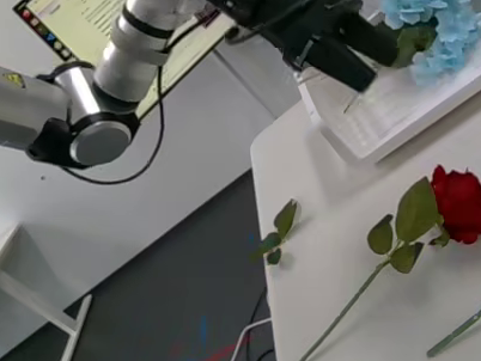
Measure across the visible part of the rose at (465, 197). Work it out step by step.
Real size ~ 5.2 cm
Edge pixels: (444, 219), (479, 183)
Size in the image = sqrt((479 - 444)**2 + (219 - 183)**2) = 50 px
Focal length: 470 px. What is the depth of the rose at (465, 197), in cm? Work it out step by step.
Depth = focal length * real size / size in the image = 470 * 5.2 / 50 = 48.9 cm
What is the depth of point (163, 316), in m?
2.409
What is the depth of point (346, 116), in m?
0.885
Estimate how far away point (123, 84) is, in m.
0.576
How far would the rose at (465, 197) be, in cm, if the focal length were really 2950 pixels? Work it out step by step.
Depth = focal length * real size / size in the image = 2950 * 5.2 / 50 = 306.8 cm
